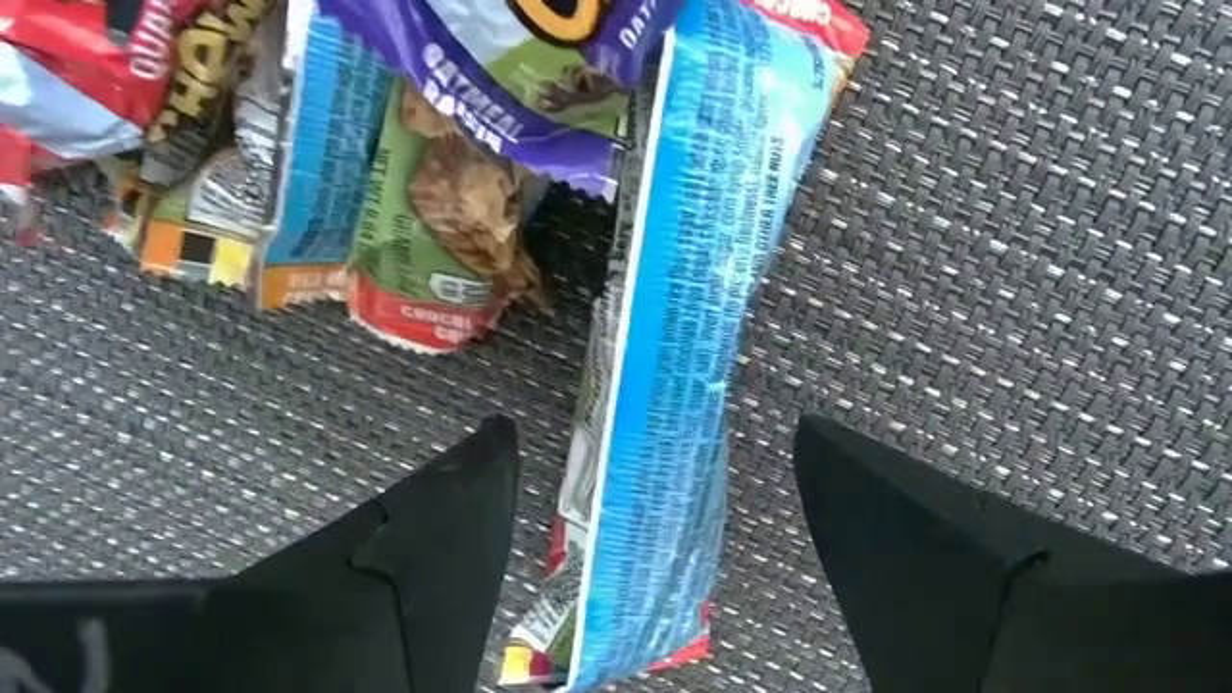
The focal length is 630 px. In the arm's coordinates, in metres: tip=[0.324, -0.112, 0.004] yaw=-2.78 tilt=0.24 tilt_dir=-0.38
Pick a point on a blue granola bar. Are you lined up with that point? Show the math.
Blue granola bar: at (674, 387)
Spot straight below the gripper: (672, 450)
Gap right in the image ≈ 0.002 m
Gap up in the image ≈ 0.017 m
Image right, in the arm's axes = (cos(yaw), sin(yaw)) = (cos(-2.78), sin(-2.78)) = (-0.935, -0.354)
Image up, in the arm's axes = (-sin(yaw), cos(yaw)) = (0.354, -0.935)
Move = gap right × image right + gap up × image up = 0.002 × (-0.935, -0.354) + 0.017 × (0.354, -0.935) = (0.004, -0.017) m
New position = tip + move = (0.324, -0.112) + (0.004, -0.017) = (0.328, -0.129) m
Distance to move = √(0.004² + (-0.017)²) = 0.017 m
Lined up (within 0.02 m)? 0.017 < 0.02, so yes
